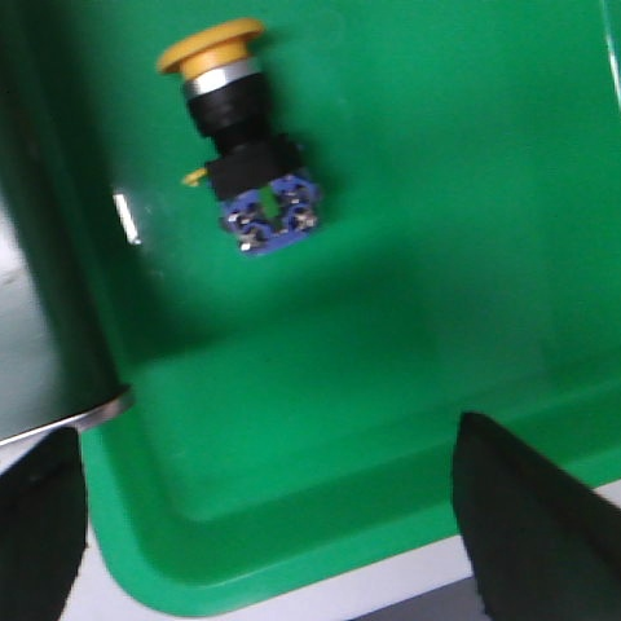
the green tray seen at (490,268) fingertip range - 0.175 meters.
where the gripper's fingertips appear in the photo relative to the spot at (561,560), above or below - Above.
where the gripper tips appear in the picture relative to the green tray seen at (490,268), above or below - Below.
